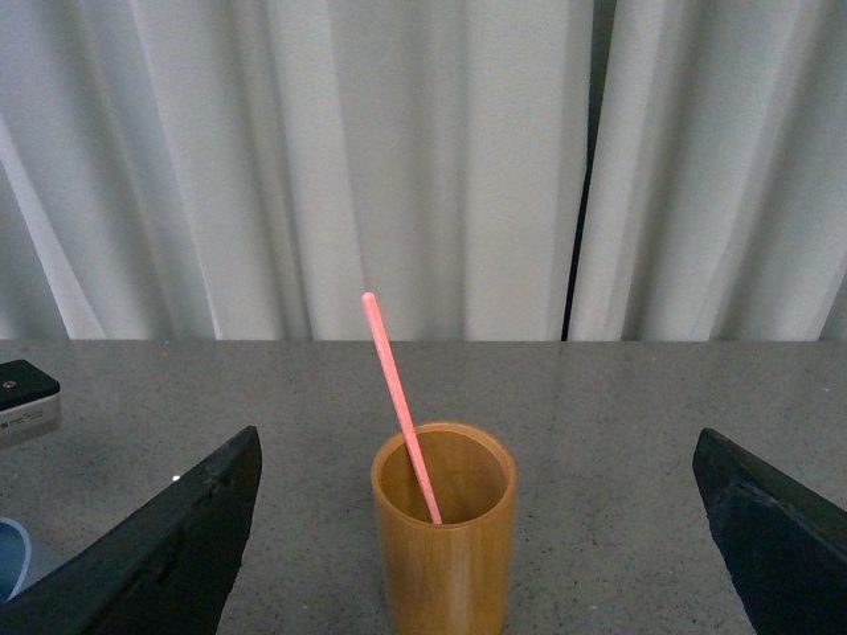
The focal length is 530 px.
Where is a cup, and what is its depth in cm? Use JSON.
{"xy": [445, 569], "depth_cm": 27.6}
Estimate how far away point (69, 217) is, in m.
0.585
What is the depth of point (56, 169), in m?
0.554
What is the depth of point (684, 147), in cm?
56.2
